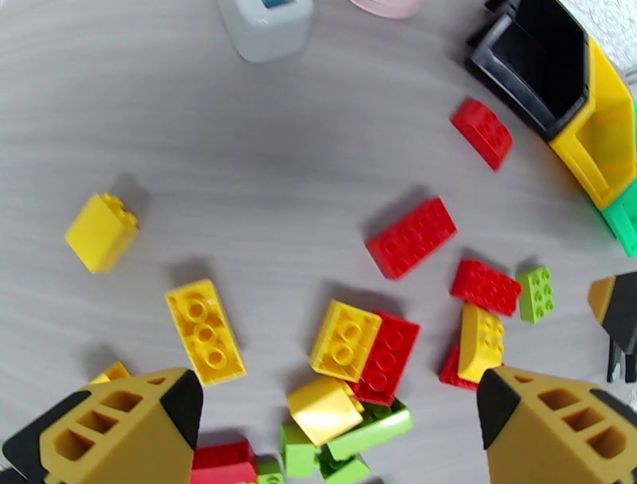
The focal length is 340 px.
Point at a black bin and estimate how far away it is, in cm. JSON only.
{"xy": [529, 51], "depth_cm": 30.7}
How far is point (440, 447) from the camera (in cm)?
24.9
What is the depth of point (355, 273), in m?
0.238
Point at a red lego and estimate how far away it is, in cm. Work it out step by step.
Pixel: (396, 249)
Edges: (400, 220), (425, 256)
Size in the image = √((425 - 400)² + (256 - 220)²) = 44 px
True size ≈ 3.1 cm
Distance = focal length · true size / size in the image = 340 · 3.1 / 44 = 24.0 cm
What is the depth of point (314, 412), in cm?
19.3
